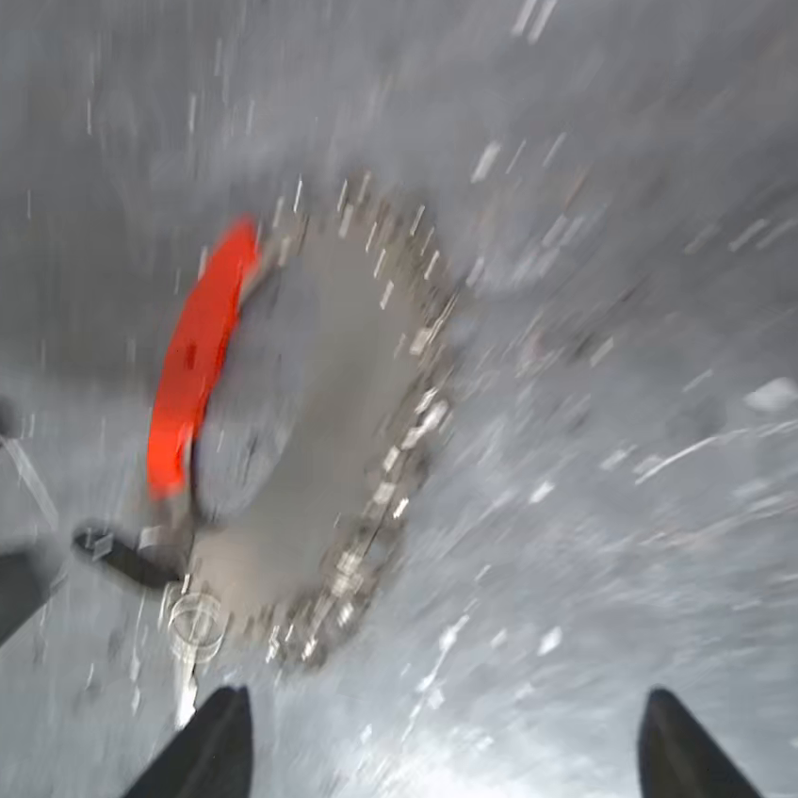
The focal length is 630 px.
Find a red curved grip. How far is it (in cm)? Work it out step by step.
Position in the image: (211, 309)
Opposite edges: (152, 493), (240, 220)
Size in the image = √((240 - 152)² + (493 - 220)²) = 287 px
True size ≈ 12.0 cm
Depth = focal length × true size / size in the image = 630 × 12.0 / 287 = 26.3 cm
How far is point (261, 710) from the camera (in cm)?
25.1
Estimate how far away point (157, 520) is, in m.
0.282
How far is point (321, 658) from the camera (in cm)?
24.2
